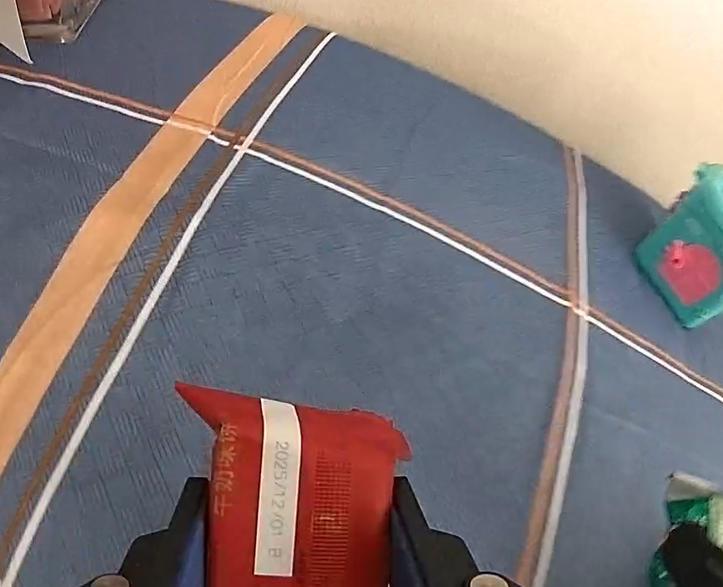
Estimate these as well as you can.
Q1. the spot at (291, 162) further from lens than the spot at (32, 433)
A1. yes

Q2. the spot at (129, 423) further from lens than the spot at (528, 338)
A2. no

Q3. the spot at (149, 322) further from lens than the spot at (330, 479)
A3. yes

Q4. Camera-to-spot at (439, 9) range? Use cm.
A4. 34.5 centimetres

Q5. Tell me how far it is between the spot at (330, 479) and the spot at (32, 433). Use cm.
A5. 12.4 centimetres

